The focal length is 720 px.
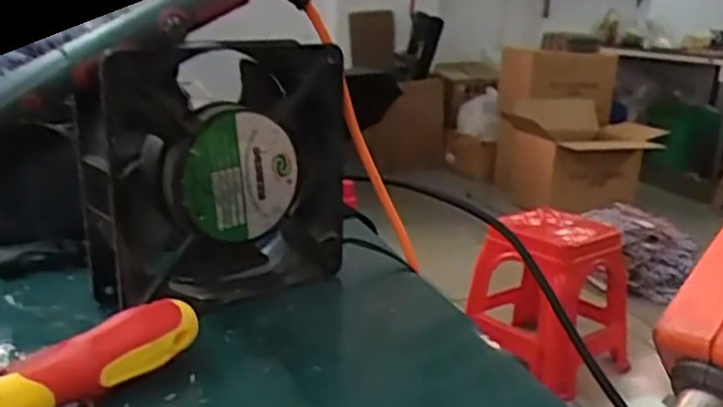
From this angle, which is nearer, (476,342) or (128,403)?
(128,403)

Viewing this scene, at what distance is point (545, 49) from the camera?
230.6 cm

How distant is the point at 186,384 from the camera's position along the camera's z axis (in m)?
0.272

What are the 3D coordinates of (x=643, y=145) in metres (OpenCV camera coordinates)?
(0.976, -0.199, 2.492)

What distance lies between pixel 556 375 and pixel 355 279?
50.75 inches

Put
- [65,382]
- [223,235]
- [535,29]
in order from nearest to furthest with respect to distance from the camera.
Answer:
[65,382] < [223,235] < [535,29]

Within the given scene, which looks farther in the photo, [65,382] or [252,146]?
[252,146]

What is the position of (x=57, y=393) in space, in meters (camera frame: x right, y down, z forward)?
(-0.103, 0.065, 0.245)

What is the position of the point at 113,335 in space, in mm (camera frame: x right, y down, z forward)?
(-89, 47, 259)

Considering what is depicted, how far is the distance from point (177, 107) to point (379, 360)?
14.0 cm

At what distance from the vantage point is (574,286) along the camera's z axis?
1.580 metres

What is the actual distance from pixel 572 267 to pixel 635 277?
562mm

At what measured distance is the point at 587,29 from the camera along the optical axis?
2.457 meters

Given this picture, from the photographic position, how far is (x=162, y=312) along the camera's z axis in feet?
0.908

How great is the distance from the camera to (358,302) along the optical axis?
36.0 centimetres

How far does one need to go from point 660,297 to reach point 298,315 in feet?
6.486

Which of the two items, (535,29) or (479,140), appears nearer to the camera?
(535,29)

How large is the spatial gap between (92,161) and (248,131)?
0.231 ft

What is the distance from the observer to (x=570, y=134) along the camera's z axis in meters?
2.419

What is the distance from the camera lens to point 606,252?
162.3 cm

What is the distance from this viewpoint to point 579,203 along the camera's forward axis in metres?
2.399

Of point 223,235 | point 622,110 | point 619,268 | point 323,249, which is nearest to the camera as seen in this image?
point 223,235
